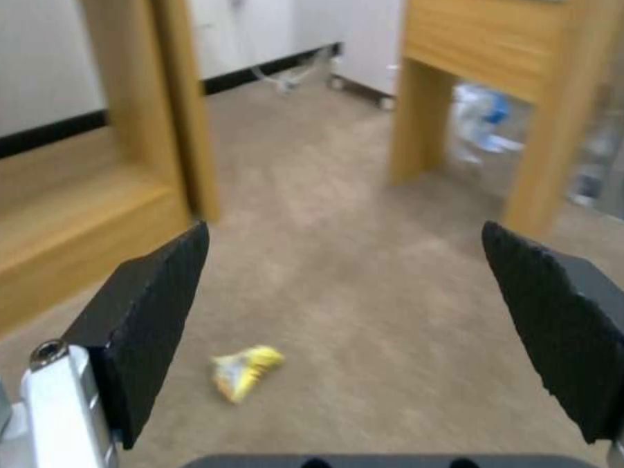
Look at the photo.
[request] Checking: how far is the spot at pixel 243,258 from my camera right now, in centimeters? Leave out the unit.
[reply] 75.4
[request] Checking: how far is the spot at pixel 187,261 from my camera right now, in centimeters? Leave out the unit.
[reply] 11.0
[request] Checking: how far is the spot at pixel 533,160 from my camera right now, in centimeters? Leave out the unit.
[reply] 63.7
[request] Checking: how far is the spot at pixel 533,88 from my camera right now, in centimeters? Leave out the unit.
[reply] 57.0
